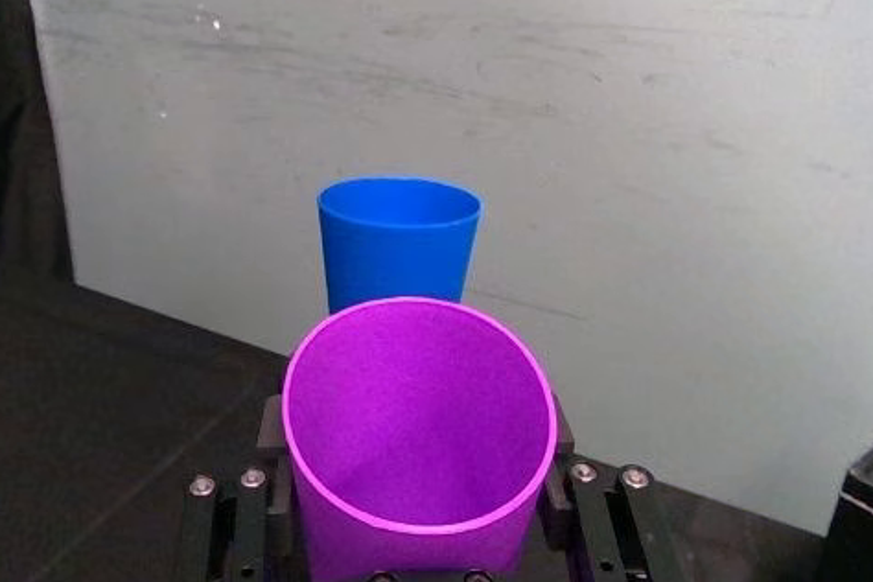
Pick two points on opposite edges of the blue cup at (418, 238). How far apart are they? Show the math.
True size ≈ 5.9 cm
Opposite edges: (320, 247), (476, 233)
Size in pixels = √((476 - 320)² + (247 - 233)²) = 157 px
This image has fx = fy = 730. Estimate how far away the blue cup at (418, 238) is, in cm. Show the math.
Depth = focal length × true size / size in pixels = 730 × 5.9 / 157 = 27.4 cm
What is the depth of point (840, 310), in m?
0.569
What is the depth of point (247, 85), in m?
0.808
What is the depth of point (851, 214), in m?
0.547
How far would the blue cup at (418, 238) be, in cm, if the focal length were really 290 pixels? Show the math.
Depth = focal length × true size / size in pixels = 290 × 5.9 / 157 = 10.9 cm
